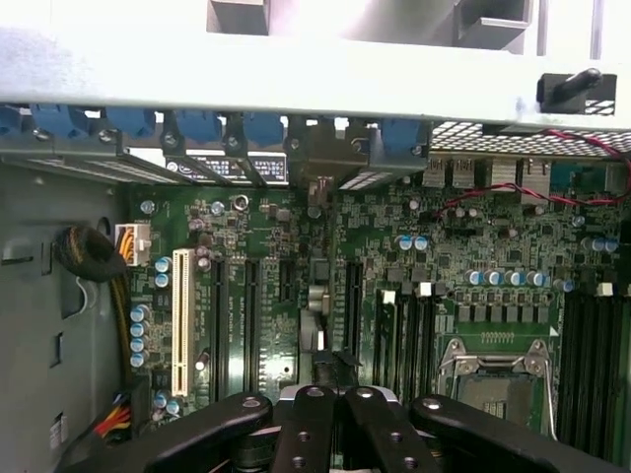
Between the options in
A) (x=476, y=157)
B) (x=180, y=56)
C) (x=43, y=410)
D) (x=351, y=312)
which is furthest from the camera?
(x=351, y=312)

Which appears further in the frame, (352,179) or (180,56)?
(352,179)

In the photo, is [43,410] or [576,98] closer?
[576,98]

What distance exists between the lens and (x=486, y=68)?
0.292 feet

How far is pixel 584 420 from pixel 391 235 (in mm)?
178

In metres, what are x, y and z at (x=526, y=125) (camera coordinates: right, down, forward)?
(0.051, -0.028, 0.092)

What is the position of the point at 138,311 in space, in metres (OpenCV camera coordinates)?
(-0.104, 0.042, 0.228)

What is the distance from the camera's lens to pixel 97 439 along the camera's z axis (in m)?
0.189

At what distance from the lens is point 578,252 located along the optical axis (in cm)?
25.0

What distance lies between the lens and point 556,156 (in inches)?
8.19

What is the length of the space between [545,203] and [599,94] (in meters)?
0.138

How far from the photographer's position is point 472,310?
244 mm

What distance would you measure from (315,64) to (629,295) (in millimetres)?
257

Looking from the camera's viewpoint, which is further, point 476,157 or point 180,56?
point 476,157

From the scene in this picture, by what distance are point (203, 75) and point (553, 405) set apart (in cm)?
28.7

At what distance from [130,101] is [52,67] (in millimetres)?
17

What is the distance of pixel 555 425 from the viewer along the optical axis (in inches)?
10.01

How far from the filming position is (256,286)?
0.235 metres

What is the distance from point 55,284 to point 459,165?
21.8 cm

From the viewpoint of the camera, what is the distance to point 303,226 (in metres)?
0.238

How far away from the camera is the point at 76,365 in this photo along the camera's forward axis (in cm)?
19.2

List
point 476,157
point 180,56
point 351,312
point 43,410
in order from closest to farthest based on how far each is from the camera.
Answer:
point 180,56
point 43,410
point 476,157
point 351,312

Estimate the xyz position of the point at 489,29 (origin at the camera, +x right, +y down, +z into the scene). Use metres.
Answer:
(0.100, -0.122, 0.221)
